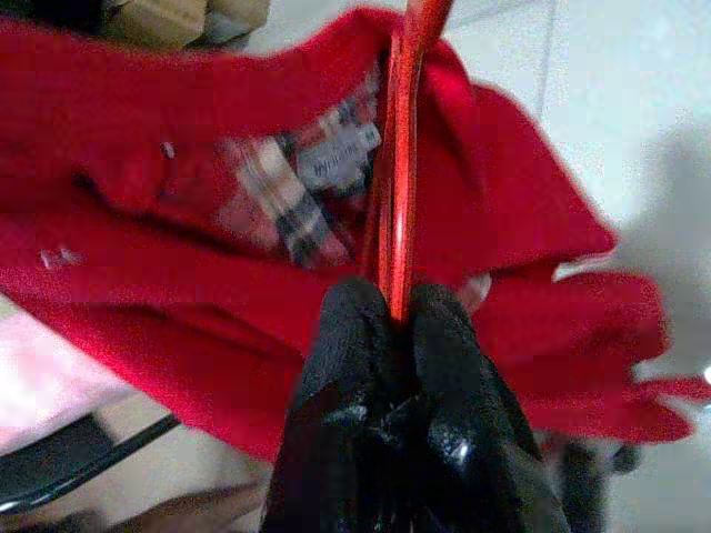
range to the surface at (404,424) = 61 millimeters
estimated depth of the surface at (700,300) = 617 millimeters
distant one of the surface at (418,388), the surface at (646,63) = The surface at (646,63)
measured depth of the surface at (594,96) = 727 millimeters
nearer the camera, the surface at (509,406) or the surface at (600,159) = The surface at (509,406)
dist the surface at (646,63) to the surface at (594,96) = 78 millimeters
